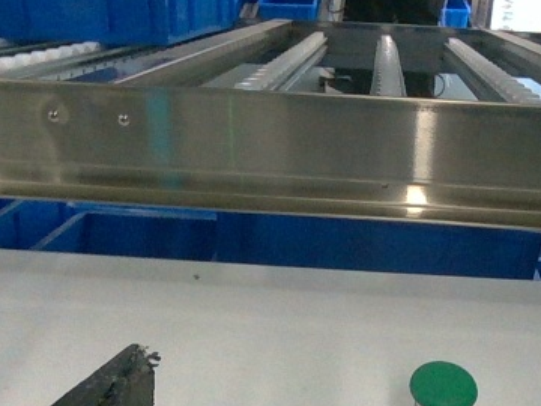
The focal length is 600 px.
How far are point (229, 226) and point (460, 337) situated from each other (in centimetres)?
44.8

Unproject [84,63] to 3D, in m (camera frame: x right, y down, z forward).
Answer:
(-0.271, -0.205, 0.938)

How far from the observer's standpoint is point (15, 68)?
0.78m

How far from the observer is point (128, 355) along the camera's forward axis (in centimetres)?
9.4

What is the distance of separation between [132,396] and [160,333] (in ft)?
1.35

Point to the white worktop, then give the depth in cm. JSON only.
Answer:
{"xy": [305, 370], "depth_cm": 44.5}

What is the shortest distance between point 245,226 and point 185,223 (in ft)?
1.43

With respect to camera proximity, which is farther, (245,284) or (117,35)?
(117,35)

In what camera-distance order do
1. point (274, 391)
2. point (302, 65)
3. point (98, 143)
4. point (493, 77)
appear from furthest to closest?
point (302, 65) → point (493, 77) → point (98, 143) → point (274, 391)

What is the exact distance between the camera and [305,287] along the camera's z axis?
0.53 meters

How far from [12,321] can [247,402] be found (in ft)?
0.71

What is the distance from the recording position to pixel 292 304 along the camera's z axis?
51.3 centimetres

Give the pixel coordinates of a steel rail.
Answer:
[335, 151]

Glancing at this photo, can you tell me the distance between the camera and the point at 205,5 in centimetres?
113.5

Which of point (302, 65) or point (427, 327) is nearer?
point (427, 327)

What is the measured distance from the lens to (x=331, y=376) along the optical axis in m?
0.44

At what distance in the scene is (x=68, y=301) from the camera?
0.53 m

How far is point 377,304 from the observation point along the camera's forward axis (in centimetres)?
50.8

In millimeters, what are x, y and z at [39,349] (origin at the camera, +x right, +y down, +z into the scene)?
(-175, 113, 480)
